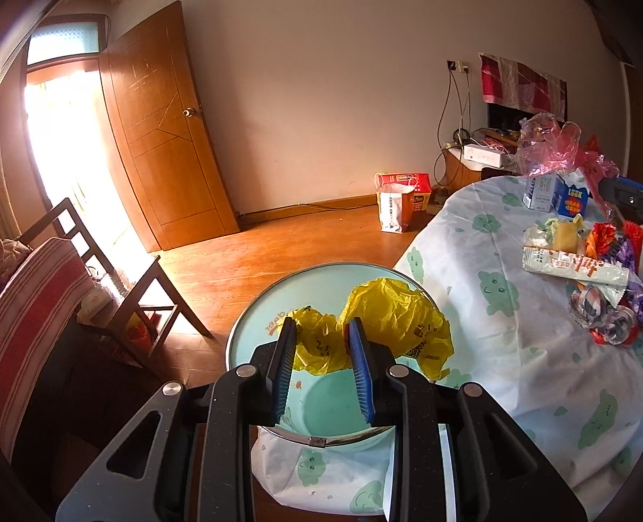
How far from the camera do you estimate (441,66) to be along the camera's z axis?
43.43 inches

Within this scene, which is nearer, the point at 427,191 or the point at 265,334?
the point at 265,334

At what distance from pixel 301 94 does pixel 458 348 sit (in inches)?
63.26

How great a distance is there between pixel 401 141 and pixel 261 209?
1125mm

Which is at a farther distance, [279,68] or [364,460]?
[279,68]

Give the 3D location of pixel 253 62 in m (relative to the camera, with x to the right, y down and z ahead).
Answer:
(-0.429, -1.275, 1.140)

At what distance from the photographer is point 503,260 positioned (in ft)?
0.804

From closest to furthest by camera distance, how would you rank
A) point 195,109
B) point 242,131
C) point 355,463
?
point 355,463, point 195,109, point 242,131

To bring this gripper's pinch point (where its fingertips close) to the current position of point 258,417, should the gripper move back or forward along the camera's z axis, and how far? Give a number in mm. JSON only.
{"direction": "back", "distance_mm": 68}

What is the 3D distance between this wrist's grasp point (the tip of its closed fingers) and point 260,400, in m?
0.066

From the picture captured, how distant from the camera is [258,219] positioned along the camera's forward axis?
182.7 centimetres

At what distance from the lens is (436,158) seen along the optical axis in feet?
5.016

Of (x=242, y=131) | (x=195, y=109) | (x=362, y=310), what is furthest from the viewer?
(x=242, y=131)

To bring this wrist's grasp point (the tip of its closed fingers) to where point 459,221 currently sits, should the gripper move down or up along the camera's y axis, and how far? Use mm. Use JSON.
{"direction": "up", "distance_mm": 97}

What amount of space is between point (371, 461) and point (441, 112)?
1835 mm

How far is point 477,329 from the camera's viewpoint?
20.4 cm

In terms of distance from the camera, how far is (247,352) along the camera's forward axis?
25.6 cm

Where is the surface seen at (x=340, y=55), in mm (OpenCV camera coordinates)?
(120, -1293, 1130)

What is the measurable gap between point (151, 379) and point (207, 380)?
0.255 meters

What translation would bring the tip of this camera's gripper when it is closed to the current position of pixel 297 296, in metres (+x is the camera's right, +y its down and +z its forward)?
(-0.031, 0.009, 0.198)

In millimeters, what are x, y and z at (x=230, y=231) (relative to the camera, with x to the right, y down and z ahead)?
(-685, -246, 1769)

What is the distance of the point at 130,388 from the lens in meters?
0.640

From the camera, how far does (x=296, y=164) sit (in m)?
1.596

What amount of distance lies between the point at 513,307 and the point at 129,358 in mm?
1166

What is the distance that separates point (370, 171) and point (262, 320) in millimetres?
1564

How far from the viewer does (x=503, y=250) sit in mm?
260

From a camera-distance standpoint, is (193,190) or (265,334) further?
(193,190)
